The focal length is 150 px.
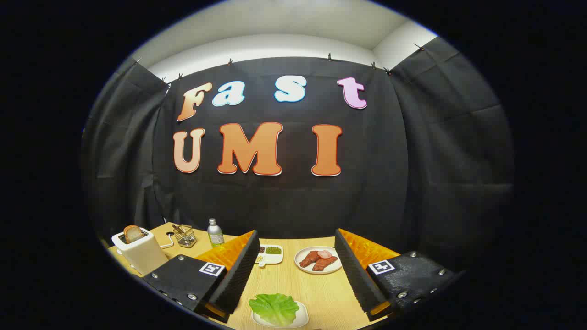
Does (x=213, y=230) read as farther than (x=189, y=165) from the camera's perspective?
No

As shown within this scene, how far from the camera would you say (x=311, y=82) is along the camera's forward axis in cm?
75.8

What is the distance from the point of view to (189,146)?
74.9 cm

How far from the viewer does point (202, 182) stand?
0.762 m

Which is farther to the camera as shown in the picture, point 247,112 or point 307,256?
point 247,112

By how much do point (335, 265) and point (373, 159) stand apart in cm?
64.0

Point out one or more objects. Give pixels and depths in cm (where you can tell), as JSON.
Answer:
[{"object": "bottle", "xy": [215, 233], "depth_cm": 45.8}, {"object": "small white tray", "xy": [300, 316]}, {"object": "leafy greens", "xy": [274, 308]}, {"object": "wooden table", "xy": [321, 293]}, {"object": "wire basket", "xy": [185, 235]}, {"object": "divided dish", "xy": [270, 255], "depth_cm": 50.3}]

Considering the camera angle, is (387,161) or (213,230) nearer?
(213,230)

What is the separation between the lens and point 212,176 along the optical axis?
0.751 meters

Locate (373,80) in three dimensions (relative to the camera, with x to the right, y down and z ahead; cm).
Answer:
(54.1, -73.6, 77.5)

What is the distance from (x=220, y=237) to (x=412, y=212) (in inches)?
40.00

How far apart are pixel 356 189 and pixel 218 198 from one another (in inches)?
29.96

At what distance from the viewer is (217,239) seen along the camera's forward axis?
458 mm

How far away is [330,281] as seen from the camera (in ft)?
1.129

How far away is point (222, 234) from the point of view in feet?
1.619

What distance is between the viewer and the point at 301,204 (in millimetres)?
750

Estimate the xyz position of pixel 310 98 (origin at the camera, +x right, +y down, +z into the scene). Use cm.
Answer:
(7.3, -46.8, 75.5)

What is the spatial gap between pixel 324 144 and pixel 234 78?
31.07 inches
